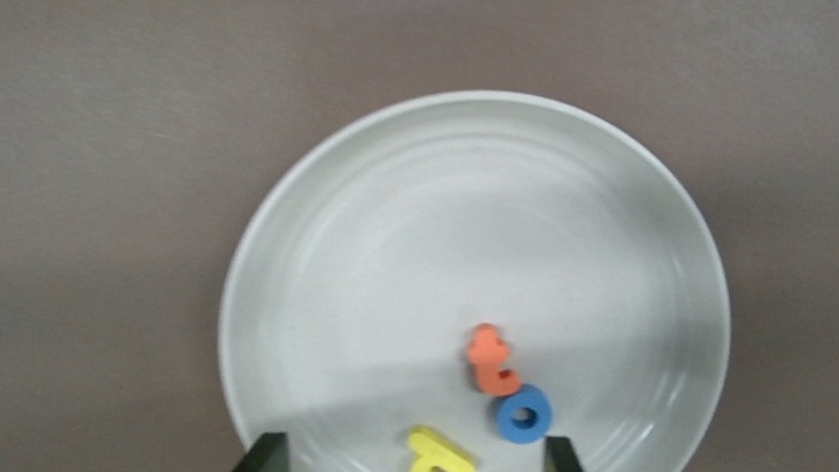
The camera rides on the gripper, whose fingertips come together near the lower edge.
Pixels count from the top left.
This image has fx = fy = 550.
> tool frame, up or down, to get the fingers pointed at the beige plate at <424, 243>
up
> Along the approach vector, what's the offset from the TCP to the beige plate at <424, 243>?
2.7 inches
